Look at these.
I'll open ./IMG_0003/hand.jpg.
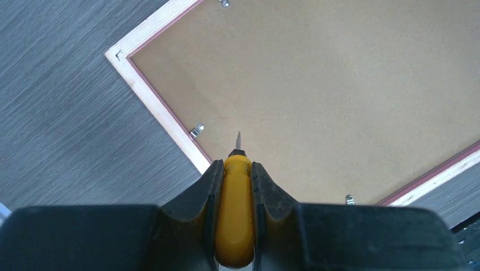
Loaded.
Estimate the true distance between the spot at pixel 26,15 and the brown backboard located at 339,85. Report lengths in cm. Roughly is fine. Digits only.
33
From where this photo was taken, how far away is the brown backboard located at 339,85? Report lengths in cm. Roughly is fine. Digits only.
27
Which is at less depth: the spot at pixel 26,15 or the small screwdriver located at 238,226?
small screwdriver located at 238,226
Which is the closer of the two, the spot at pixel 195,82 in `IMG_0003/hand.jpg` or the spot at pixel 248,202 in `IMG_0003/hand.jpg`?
spot at pixel 248,202 in `IMG_0003/hand.jpg`
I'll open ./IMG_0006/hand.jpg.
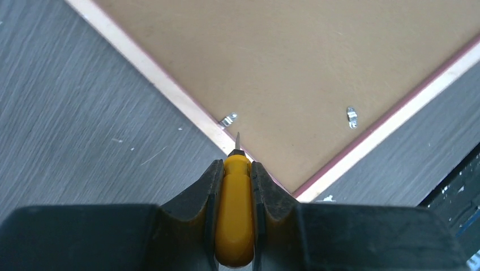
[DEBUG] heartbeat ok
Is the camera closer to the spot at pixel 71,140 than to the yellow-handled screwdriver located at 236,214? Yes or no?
No.
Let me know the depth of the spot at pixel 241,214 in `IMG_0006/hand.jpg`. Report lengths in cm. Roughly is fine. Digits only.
10
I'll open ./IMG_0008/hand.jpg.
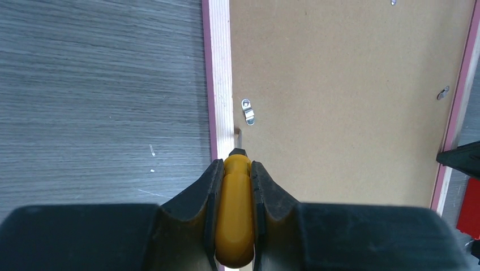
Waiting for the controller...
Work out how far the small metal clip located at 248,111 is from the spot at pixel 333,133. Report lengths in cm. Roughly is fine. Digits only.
10
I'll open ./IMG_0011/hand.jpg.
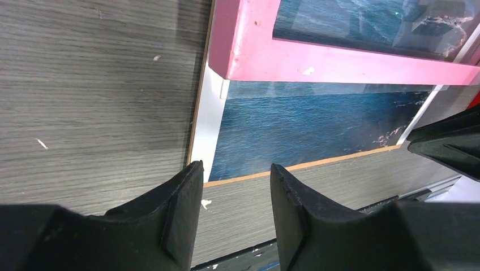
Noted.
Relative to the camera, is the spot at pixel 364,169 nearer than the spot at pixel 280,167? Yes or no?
No.
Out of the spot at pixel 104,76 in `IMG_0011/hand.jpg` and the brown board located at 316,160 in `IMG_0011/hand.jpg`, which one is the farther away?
brown board located at 316,160 in `IMG_0011/hand.jpg`
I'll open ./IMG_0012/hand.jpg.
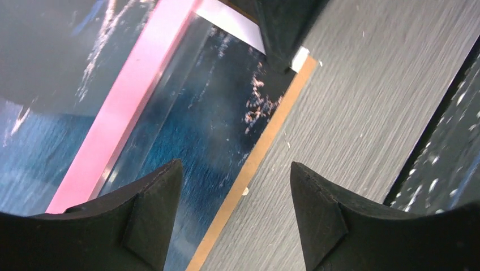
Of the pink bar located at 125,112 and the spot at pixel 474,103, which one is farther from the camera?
spot at pixel 474,103
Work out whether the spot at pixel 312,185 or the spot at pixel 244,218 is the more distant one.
spot at pixel 244,218
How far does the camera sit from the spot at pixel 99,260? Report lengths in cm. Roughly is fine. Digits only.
6
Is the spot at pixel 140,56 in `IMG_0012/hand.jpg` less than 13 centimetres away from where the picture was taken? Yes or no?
No.
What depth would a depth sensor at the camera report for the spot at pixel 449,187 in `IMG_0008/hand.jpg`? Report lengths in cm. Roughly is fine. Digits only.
38
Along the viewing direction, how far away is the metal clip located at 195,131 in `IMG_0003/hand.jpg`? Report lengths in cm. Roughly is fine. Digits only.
28
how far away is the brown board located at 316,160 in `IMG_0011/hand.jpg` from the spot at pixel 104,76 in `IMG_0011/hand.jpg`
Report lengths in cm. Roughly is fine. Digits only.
20
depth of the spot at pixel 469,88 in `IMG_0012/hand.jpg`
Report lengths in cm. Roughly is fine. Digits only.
24
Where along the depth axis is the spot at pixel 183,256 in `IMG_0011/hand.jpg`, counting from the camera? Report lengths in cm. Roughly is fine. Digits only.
10
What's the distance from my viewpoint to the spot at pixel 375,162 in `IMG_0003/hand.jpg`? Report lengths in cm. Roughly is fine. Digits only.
29
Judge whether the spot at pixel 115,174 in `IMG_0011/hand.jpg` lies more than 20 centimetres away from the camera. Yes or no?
No.
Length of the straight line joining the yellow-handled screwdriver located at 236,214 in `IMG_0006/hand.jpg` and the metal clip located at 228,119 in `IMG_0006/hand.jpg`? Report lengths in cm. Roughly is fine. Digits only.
16
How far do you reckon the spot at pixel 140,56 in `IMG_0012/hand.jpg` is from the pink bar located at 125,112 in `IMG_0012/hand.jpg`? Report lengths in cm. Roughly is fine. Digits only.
4
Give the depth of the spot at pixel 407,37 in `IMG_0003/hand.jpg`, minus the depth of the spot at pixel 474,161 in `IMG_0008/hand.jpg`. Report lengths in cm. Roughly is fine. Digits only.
-5
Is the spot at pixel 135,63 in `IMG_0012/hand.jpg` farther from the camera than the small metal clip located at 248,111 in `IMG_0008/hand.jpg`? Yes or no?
No.
